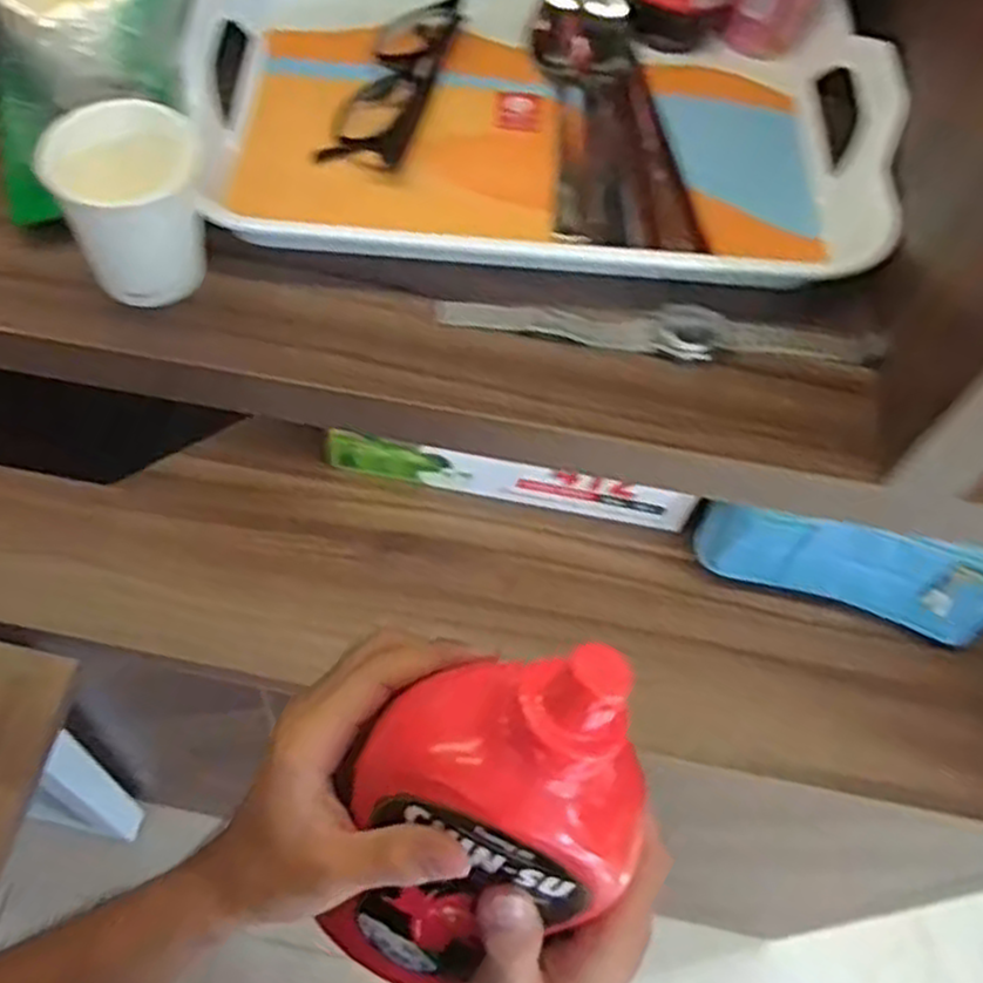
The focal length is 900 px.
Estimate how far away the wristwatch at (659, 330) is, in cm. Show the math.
Edge pixels: (456, 327), (879, 333)
Real size ≈ 20.8 cm
Size in the image = √((879 - 456)² + (333 - 327)²) = 423 px
Distance = focal length × real size / size in the image = 900 × 20.8 / 423 = 44.3 cm
